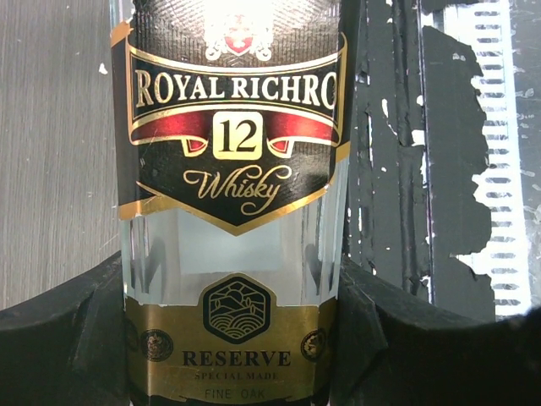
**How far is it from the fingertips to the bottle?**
7.3 cm

